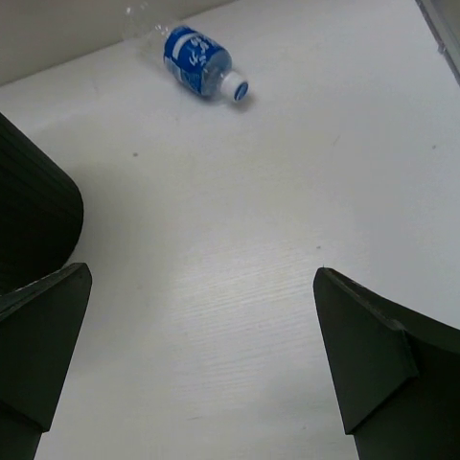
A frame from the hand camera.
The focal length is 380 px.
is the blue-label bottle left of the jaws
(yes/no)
yes

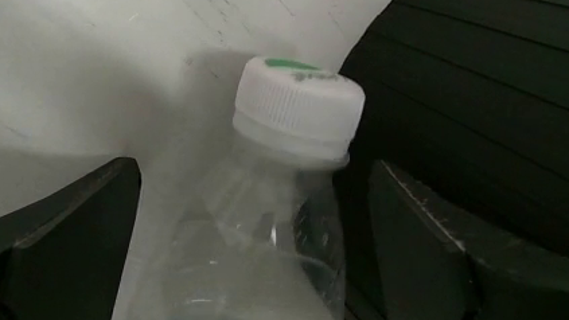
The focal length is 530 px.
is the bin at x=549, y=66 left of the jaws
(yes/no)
no

